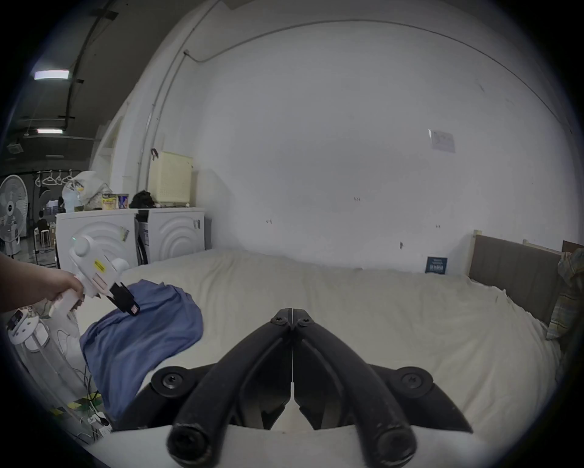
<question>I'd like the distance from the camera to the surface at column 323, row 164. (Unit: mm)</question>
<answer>1133 millimetres.</answer>
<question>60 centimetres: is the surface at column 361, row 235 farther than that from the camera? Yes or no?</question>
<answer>Yes.</answer>
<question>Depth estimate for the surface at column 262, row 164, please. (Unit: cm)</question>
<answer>129.3 centimetres.</answer>
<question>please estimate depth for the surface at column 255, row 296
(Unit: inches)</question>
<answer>24.5 inches.</answer>
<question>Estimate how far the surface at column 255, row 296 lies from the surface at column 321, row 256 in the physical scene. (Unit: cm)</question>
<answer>67.3 centimetres.</answer>
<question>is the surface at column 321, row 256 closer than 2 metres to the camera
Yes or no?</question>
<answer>Yes.</answer>
